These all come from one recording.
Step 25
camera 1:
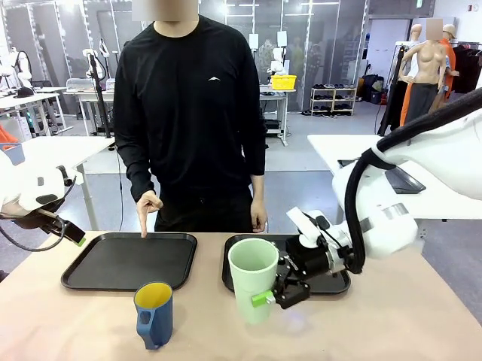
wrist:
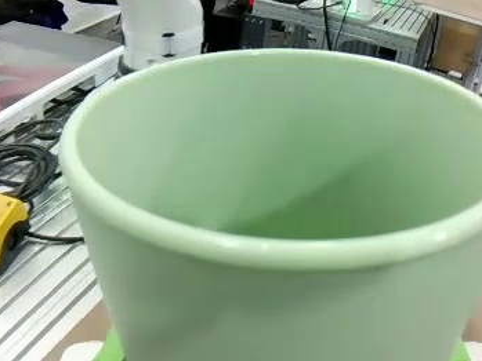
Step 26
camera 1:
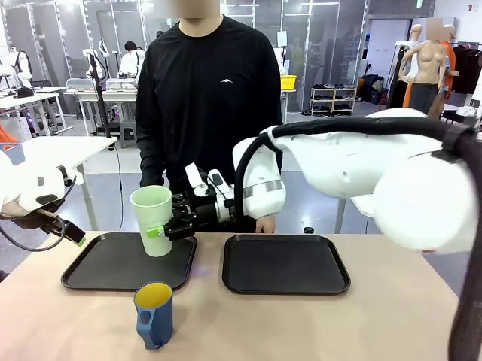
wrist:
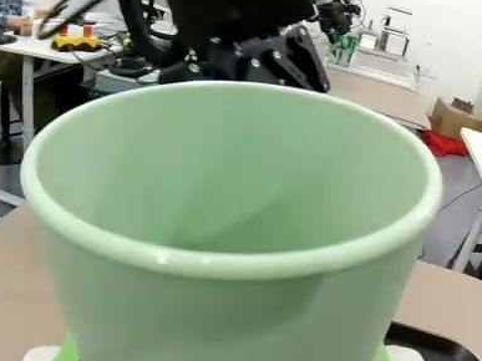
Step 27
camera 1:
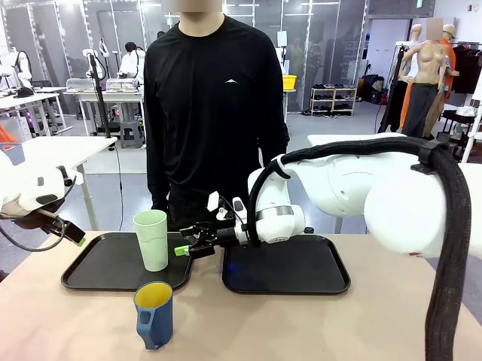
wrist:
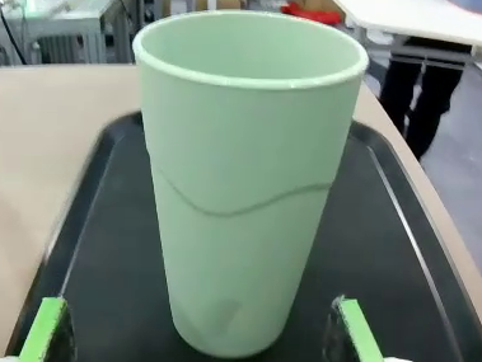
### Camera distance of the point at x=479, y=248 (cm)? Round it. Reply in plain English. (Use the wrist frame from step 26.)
From where the picture was taken, the point at x=479, y=248 is about 218 cm away.

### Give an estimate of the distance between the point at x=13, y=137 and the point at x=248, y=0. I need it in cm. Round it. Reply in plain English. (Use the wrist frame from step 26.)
Measured in 3D, the distance from the point at x=13, y=137 to the point at x=248, y=0 is 272 cm.

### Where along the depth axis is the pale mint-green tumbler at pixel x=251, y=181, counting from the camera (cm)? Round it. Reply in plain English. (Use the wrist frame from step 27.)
In camera coordinates, the pale mint-green tumbler at pixel x=251, y=181 has a depth of 15 cm.

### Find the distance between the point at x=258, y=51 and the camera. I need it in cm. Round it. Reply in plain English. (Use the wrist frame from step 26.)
The range from the camera to the point at x=258, y=51 is 29 cm.

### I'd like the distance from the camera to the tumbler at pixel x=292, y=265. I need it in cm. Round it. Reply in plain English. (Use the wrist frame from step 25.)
The distance from the camera to the tumbler at pixel x=292, y=265 is 6 cm.

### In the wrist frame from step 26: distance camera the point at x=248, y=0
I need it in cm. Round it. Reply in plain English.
The point at x=248, y=0 appears at a camera distance of 26 cm.

